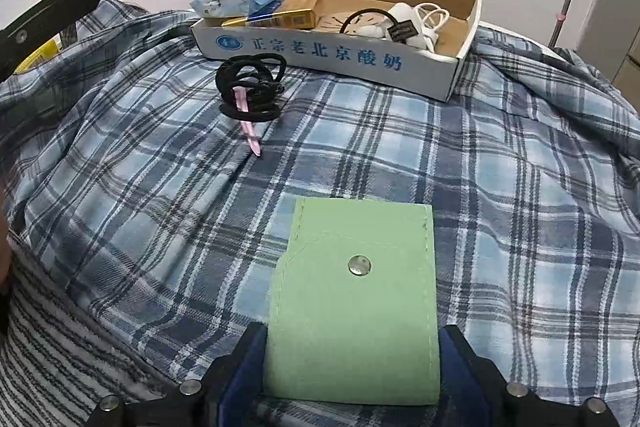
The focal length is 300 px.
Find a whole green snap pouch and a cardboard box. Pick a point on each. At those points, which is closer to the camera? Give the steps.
Whole green snap pouch: at (352, 333), depth ≈ 11.5 cm
Cardboard box: at (391, 63), depth ≈ 17.7 cm
Depths: 11.5 < 17.7
Closer to the camera: whole green snap pouch
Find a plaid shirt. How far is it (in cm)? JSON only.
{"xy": [570, 264], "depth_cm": 13.4}
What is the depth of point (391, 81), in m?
0.192
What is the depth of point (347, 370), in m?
0.108
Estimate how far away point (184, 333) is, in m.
0.119
